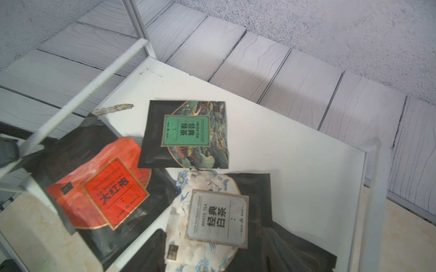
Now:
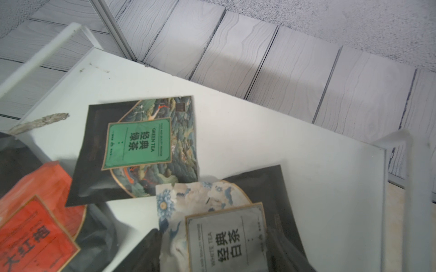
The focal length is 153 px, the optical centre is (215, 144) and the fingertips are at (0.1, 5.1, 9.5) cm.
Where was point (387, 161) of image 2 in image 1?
[366, 162]
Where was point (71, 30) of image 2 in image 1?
[140, 45]
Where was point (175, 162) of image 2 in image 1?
[213, 147]
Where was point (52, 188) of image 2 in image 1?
[128, 154]
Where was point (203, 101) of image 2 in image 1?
[233, 105]
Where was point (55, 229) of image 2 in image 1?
[132, 180]
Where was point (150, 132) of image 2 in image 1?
[195, 124]
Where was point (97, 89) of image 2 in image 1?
[153, 89]
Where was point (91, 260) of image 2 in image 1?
[156, 202]
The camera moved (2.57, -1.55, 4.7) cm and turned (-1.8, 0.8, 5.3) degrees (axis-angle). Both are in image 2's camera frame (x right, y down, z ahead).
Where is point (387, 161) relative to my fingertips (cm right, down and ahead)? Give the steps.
Match in image 1: (366, 162)
Lens distortion: small
Corrected for the turn = (366, 162) rotated by (1.8, -0.8, -5.3) degrees = (362, 143)
Parallax in x = 362 − 387 = -25 px
Pixels from centre = 362 − 215 = 147 px
Depth = (focal length × move right − pixels from centre × move ahead) / parallax = (153 × 2.57 − 147 × 4.7) / (-25) = (393.21 − 690.9) / (-25) = -297.69 / (-25) = 11.9 cm
Right of the camera ≈ 13.5 cm
Down from the camera ≈ 1.2 cm
From the fingertips = (right, down, depth) − fingertips = (13.5, 1.2, 11.9) − (0.1, 5.1, 9.5) = (13.4, -3.9, 2.4) cm
Is that point where the fingertips would close? no
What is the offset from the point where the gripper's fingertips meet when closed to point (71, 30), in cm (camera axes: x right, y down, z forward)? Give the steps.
Match in image 1: (140, 45)
Lens distortion: small
Corrected for the turn = (140, 45) rotated by (1.8, -0.8, -5.3) degrees = (126, 45)
Parallax in x = 126 − 71 = 55 px
Pixels from centre = 126 − 215 = -89 px
Depth = (focal length × move right − pixels from centre × move ahead) / parallax = (153 × 2.57 − (-89) × 4.7) / 55 = (393.21 − (-418.3)) / 55 = 811.51 / 55 = 14.8 cm
Right of the camera ≈ -13.9 cm
Down from the camera ≈ -10.3 cm
From the fingertips = (right, down, depth) − fingertips = (-13.9, -10.3, 14.8) − (0.1, 5.1, 9.5) = (-14.0, -15.4, 5.3) cm
Is that point where the fingertips would close? no
